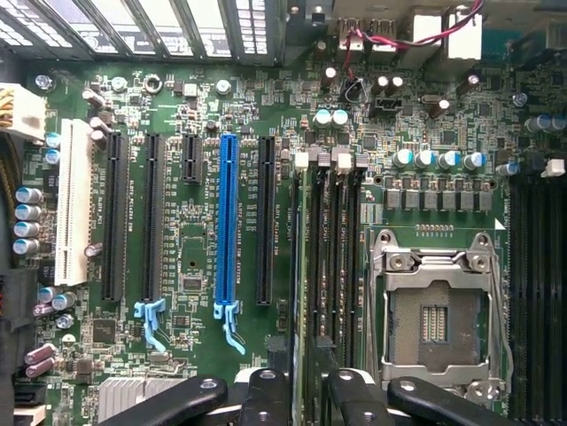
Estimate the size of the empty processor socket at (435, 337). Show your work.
Real size: about 5.0 cm
Edge pixels: (434, 372), (437, 281)
Size in the image = sqrt((437 - 434)^2 + (372 - 281)^2) = 91 px
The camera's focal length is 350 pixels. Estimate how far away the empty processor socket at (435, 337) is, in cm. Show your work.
Depth = focal length * real size / size in the image = 350 * 5.0 / 91 = 19.2 cm
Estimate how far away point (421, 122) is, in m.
0.20
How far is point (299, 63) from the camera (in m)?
0.20
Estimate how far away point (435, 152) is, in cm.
19.8
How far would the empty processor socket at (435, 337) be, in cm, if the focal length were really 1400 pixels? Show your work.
Depth = focal length * real size / size in the image = 1400 * 5.0 / 91 = 76.9 cm
